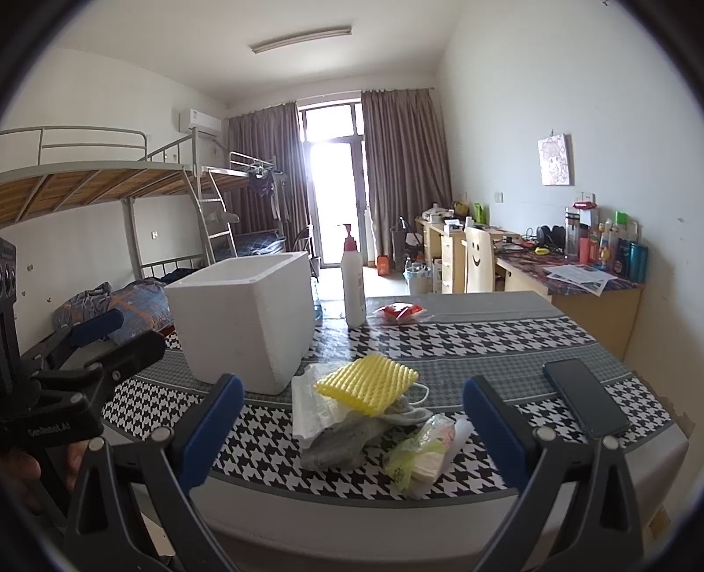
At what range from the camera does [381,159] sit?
3.406 meters

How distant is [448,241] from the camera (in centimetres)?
190.6

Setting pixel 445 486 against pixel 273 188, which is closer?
pixel 445 486

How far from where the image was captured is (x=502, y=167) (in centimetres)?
176.1

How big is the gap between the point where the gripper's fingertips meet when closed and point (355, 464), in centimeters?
14.4

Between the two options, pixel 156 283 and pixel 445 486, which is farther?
pixel 156 283

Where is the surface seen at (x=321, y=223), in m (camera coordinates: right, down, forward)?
(-0.463, -1.143, 3.935)

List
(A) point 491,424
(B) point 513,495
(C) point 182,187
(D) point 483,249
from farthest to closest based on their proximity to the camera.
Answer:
(C) point 182,187, (D) point 483,249, (B) point 513,495, (A) point 491,424

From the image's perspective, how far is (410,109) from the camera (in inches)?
122.21

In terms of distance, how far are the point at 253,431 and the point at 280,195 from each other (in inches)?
148.38

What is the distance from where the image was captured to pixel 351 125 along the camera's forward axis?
11.202ft

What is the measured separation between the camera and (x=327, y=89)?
309.1 centimetres

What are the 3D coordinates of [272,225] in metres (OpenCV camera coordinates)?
(-1.197, -1.116, 3.806)

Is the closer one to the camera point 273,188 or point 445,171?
point 273,188

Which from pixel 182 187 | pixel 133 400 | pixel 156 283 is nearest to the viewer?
pixel 133 400

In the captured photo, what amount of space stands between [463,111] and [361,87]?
1.696 metres

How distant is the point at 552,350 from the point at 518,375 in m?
0.108

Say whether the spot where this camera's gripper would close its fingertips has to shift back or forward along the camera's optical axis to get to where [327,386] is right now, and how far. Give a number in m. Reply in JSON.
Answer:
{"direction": "forward", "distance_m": 0.103}

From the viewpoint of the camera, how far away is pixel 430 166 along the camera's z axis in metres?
3.372

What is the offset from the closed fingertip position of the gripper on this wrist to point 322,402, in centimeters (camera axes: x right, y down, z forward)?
(-3.0, 6.3, 11.7)

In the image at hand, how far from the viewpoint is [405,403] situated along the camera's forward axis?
11.18 inches

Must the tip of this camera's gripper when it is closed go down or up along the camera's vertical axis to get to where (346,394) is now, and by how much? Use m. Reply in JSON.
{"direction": "down", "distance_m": 0.044}

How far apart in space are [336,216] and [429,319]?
3.626m

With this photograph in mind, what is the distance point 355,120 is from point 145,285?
3556 millimetres

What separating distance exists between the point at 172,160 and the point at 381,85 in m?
3.016

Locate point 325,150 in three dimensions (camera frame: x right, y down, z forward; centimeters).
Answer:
(-40.7, -223.0, 357.5)

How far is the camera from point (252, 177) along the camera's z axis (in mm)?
2694
